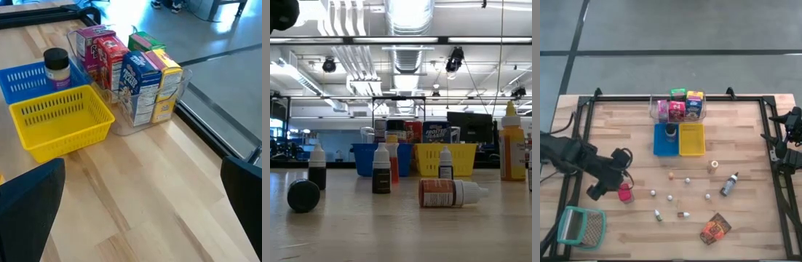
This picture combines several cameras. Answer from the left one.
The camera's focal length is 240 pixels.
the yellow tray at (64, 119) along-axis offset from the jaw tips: 35 cm.
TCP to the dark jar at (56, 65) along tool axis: 34 cm.
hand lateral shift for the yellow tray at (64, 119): Left: 13 cm.
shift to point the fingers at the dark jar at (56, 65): Left: 14 cm, up: 2 cm.
